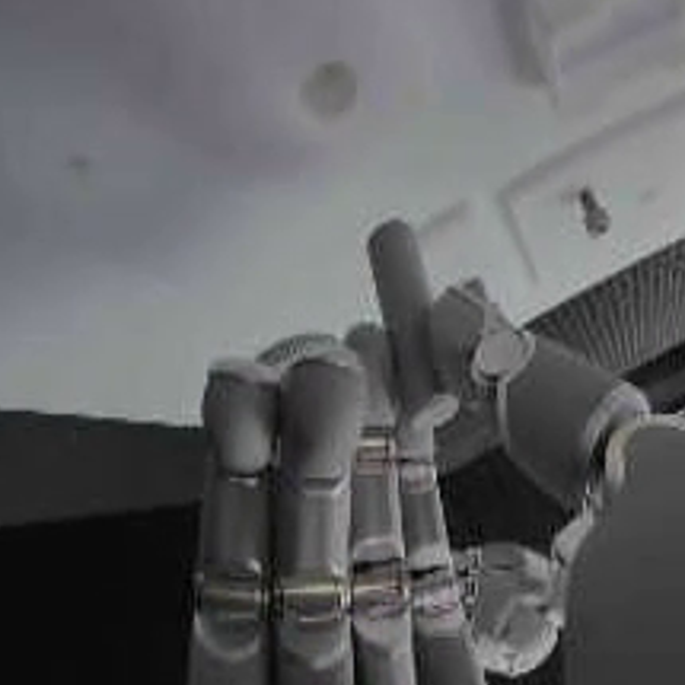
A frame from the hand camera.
* **the spot at pixel (x=616, y=103) observed depth:** 6.3 inches.
* **the spot at pixel (x=173, y=151) depth:** 5.3 inches.
* **the spot at pixel (x=638, y=208) camera distance:** 9.0 inches.
* **camera depth of the spot at pixel (x=428, y=186):** 7.4 inches.
* **less depth (the spot at pixel (x=132, y=431) vs the spot at pixel (x=549, y=160)):** The spot at pixel (x=549, y=160).
* **the spot at pixel (x=549, y=224) distance from viewpoint:** 8.9 inches.
